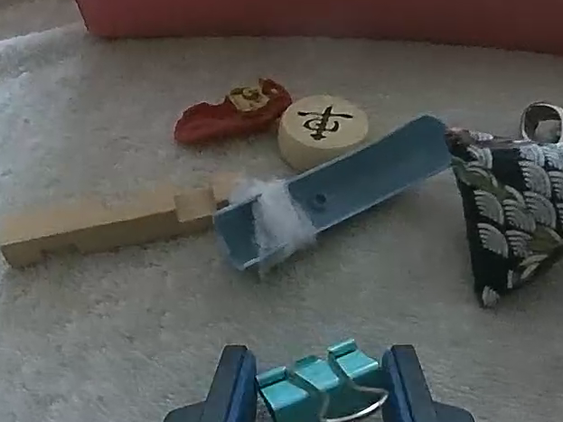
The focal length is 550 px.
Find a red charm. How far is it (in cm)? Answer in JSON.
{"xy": [250, 107], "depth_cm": 18.1}
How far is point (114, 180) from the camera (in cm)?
17.5
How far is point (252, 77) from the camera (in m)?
0.21
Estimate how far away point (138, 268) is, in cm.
15.3
